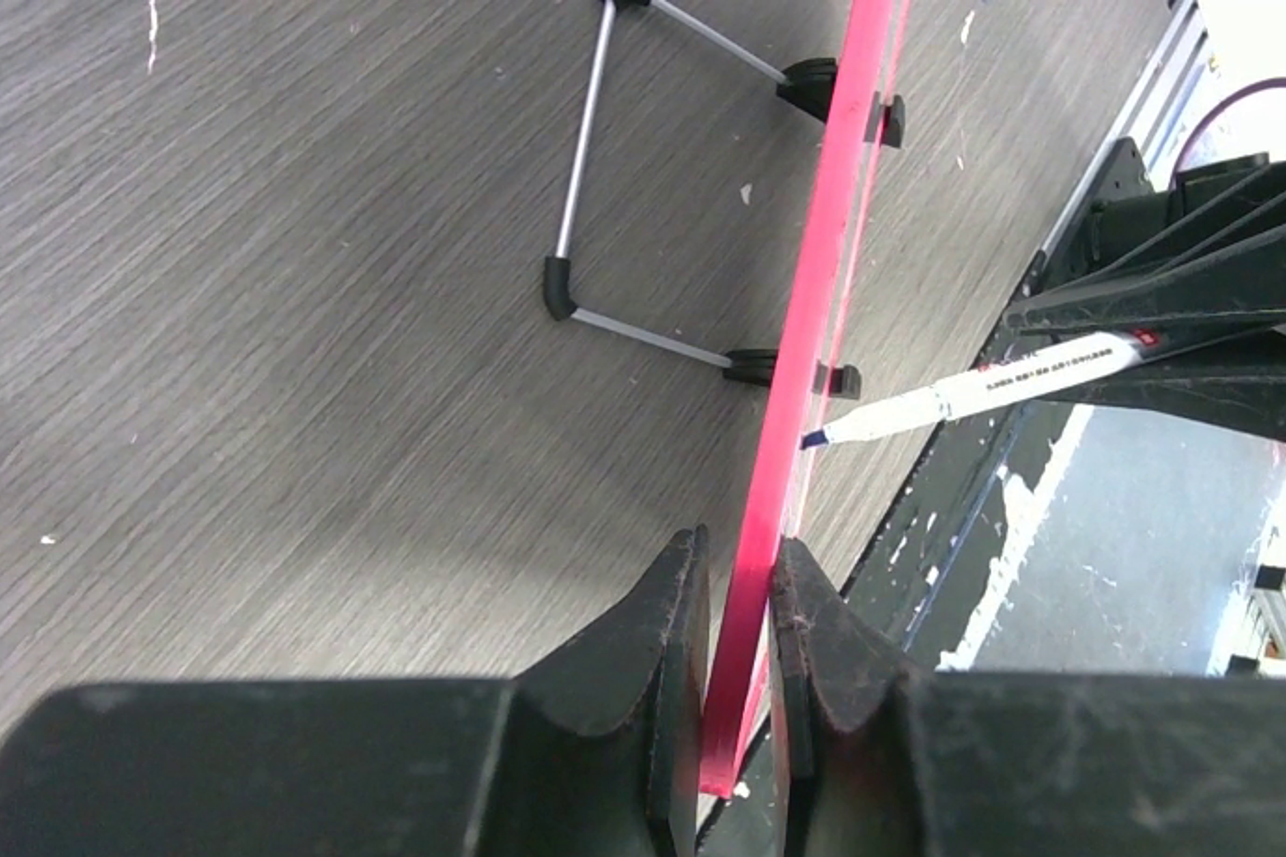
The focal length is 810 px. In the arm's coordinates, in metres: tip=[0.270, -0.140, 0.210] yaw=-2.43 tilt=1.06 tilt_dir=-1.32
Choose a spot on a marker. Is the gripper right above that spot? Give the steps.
Marker: at (1085, 359)
Where the gripper would land: (414, 509)
Error right in the picture ≈ 0.086 m
Error up in the picture ≈ 0.040 m
Picture right, in the arm's axes = (cos(yaw), sin(yaw)) = (cos(-2.43), sin(-2.43)) = (-0.757, -0.653)
Picture up, in the arm's axes = (-sin(yaw), cos(yaw)) = (0.653, -0.757)
Move = error right × picture right + error up × picture up = 0.086 × (-0.757, -0.653) + 0.040 × (0.653, -0.757) = (-0.039, -0.086) m
Target = tip + move = (0.270, -0.140) + (-0.039, -0.086) = (0.231, -0.226) m
Length of the move = √((-0.039)² + (-0.086)²) = 0.094 m
Lined up (within 0.02 m)? 0.094 ≥ 0.02, so no
